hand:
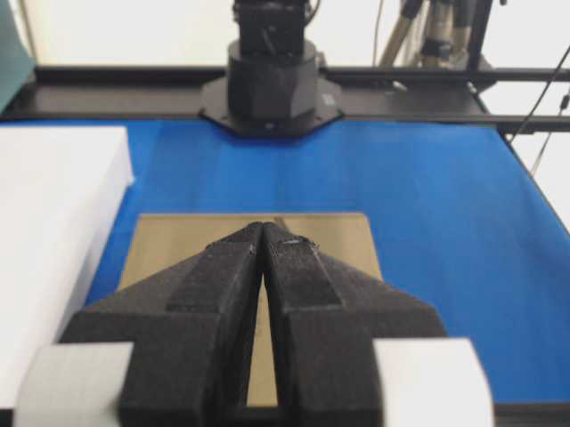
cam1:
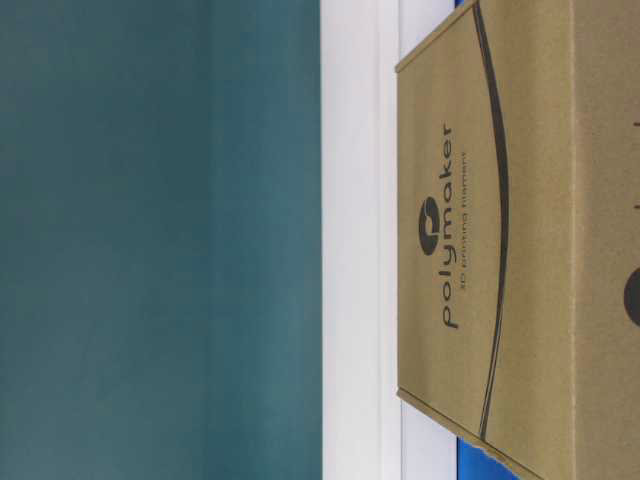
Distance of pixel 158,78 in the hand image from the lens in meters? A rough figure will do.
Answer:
Roughly 0.70 m
